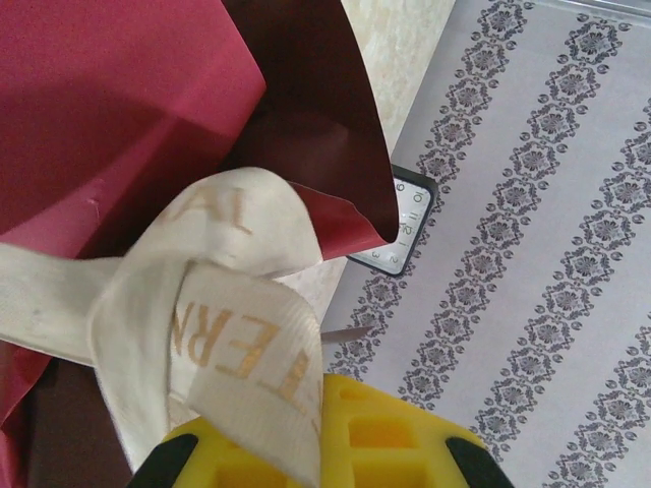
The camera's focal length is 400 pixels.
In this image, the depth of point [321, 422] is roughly seven centimetres.
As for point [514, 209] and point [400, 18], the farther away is point [514, 209].
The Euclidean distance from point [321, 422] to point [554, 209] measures sixty-six centimetres.
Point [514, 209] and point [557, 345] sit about twenty-two centimetres from each other.
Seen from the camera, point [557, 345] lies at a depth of sixty-three centimetres.
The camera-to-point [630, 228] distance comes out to fifty-eight centimetres.
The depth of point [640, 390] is fifty-nine centimetres.
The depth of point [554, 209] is sixty-one centimetres.
